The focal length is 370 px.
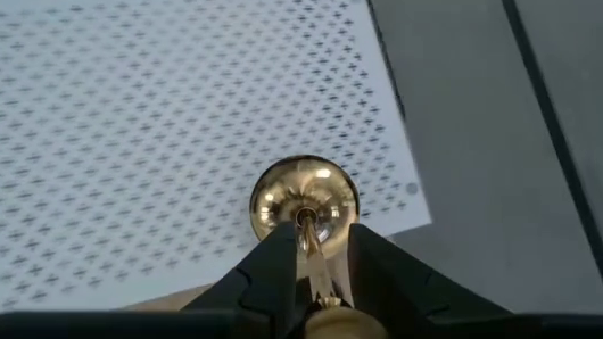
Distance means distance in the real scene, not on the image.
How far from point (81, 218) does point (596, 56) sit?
7.525 ft

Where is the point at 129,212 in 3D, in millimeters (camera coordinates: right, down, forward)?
(-115, 28, 242)

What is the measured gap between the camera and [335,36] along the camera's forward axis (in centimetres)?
30.9

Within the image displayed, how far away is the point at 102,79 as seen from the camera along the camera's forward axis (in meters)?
0.26

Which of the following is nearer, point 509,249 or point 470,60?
point 509,249

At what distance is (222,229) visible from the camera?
255 millimetres

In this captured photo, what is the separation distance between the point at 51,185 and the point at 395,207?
243 mm

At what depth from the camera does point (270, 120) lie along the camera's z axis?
0.922ft

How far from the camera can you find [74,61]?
252 millimetres

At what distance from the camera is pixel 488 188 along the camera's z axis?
152.0 centimetres

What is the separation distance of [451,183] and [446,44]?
0.60m

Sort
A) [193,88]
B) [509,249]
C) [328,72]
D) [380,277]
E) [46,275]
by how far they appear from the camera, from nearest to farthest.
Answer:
[380,277], [46,275], [193,88], [328,72], [509,249]

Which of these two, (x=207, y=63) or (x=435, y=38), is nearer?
(x=207, y=63)

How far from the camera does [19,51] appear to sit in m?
0.24

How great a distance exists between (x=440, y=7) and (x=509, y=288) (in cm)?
119.3

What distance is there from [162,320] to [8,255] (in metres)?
0.25

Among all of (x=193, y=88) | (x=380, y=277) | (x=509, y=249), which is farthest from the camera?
(x=509, y=249)

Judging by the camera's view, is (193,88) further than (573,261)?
No

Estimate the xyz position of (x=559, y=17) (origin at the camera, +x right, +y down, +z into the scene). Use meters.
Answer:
(1.220, -0.720, 1.808)

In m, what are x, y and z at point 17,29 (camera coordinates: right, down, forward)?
(-0.195, -0.097, 0.246)

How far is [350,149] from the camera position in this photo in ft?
0.96

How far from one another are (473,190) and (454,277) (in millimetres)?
351

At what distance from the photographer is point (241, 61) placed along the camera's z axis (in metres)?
0.28
